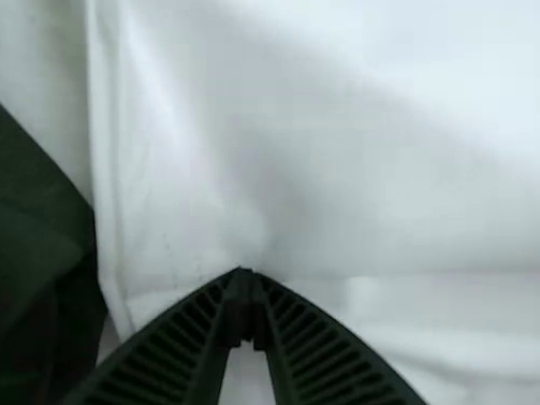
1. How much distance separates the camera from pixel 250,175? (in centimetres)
11.8 centimetres
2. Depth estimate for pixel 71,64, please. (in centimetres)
10.8 centimetres
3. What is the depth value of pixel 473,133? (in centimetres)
10.9 centimetres
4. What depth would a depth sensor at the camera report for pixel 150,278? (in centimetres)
12.3 centimetres
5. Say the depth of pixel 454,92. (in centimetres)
10.8 centimetres
